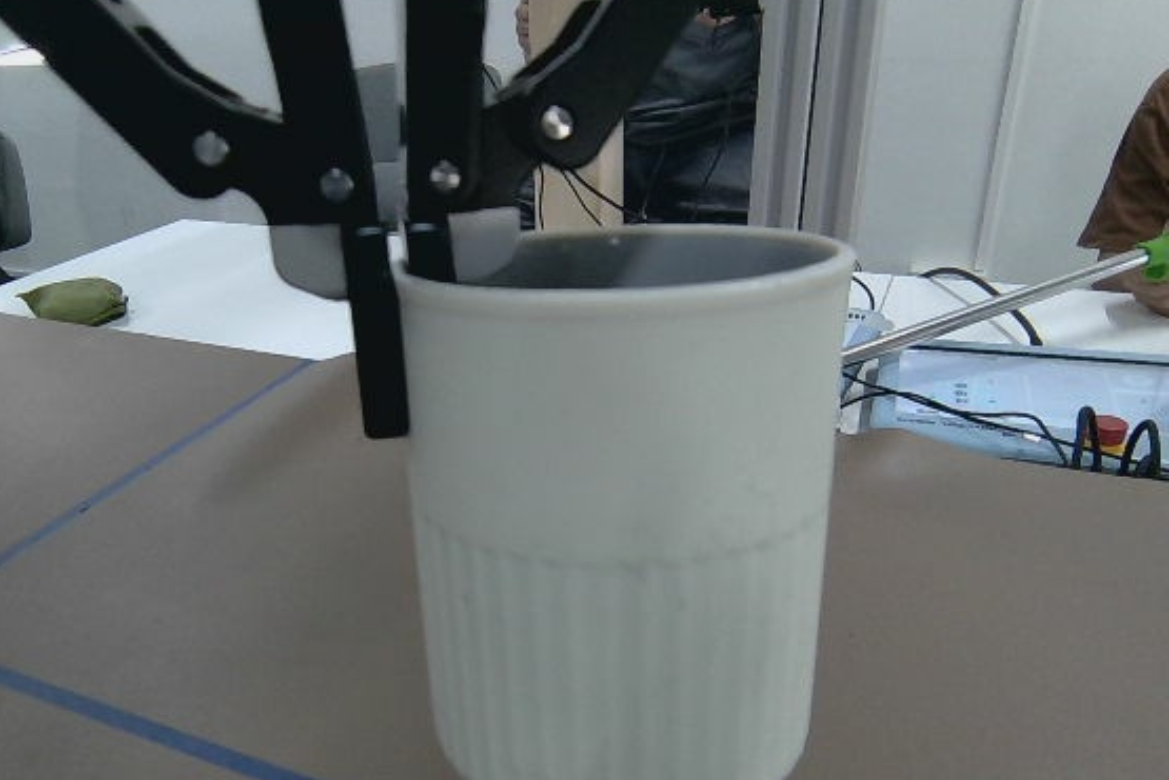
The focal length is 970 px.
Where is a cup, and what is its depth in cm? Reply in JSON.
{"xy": [624, 397], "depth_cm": 16.3}
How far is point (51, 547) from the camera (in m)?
0.588
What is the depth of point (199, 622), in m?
0.515
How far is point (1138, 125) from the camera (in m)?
1.330
